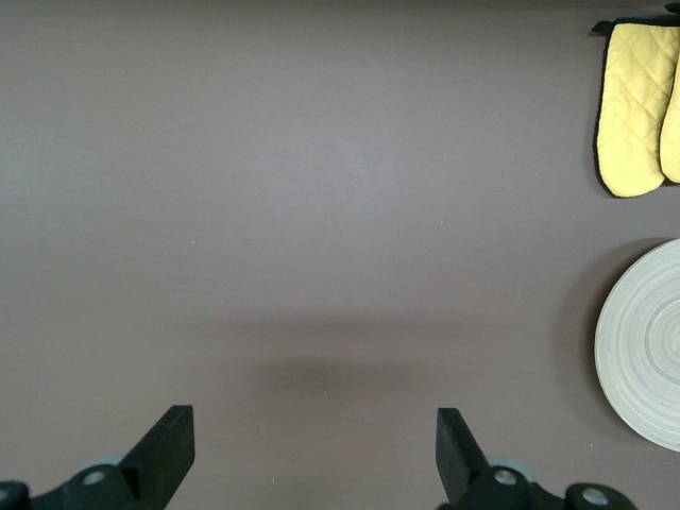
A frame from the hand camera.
the mitts at pixel <638, 105> camera depth: 53 centimetres.
the point at <658, 454> depth: 58 centimetres.
measured distance the mitts at pixel <638, 105> to the point at <9, 183>: 85 centimetres.
